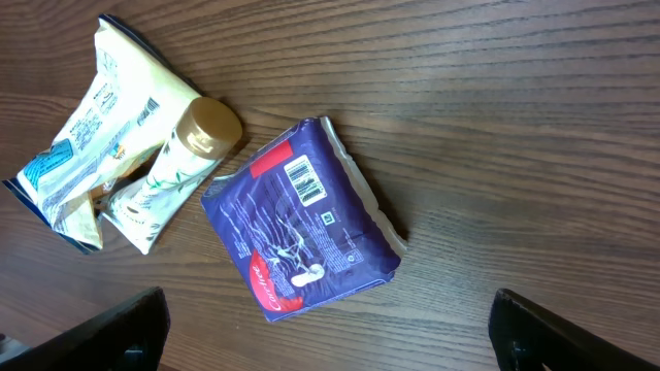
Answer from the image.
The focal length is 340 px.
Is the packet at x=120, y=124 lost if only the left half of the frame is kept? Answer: no
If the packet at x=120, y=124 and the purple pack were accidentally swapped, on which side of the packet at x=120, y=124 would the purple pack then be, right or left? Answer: left
